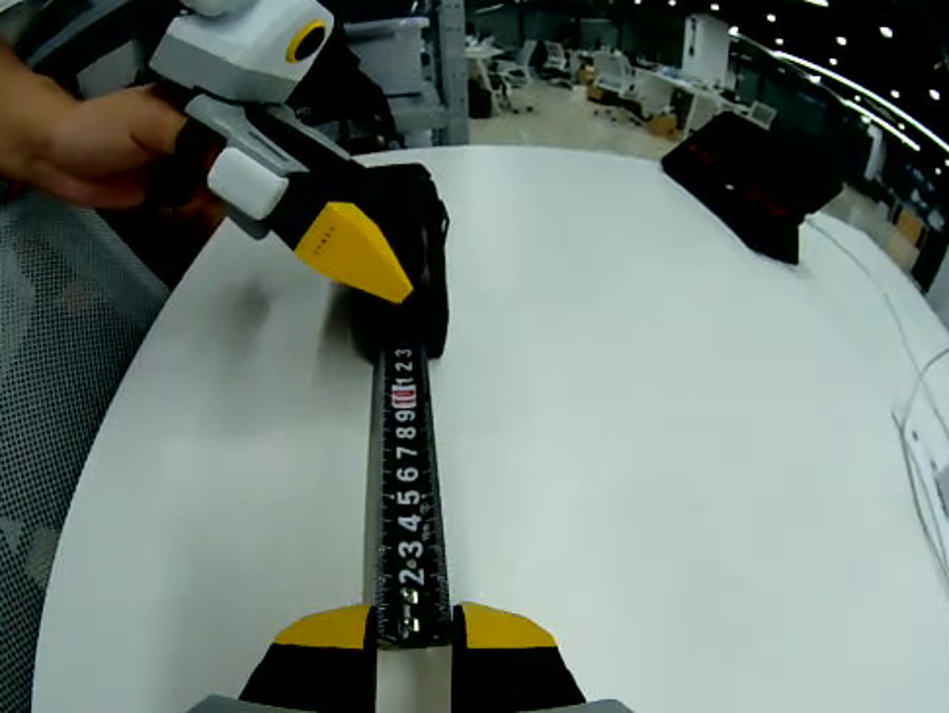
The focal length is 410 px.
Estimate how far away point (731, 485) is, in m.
0.15
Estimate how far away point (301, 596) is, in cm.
14.0
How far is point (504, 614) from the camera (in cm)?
9.2
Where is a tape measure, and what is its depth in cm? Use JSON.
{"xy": [412, 577], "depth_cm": 11.7}
